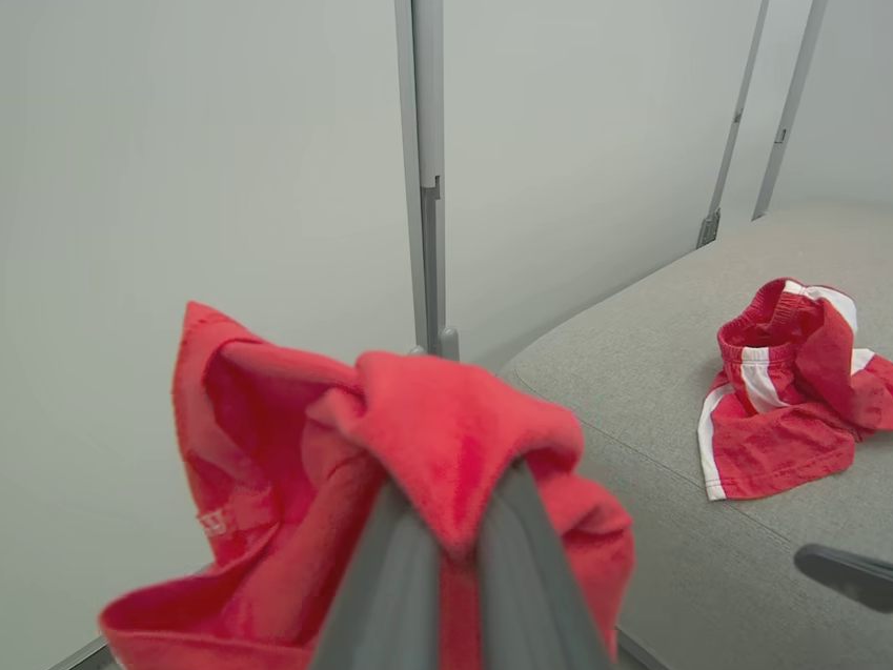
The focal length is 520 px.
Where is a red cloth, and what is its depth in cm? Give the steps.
Pixel: (809, 391)
Edges: (706, 482), (853, 343)
Size in pixels = sqrt((853 - 706)^2 + (482 - 343)^2) = 202 px
Actual size ≈ 17.0 cm
Distance = focal length * actual size / size in pixels = 520 * 17.0 / 202 = 43.8 cm
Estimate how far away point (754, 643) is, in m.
0.43
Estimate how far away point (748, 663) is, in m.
0.44
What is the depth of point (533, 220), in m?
0.94
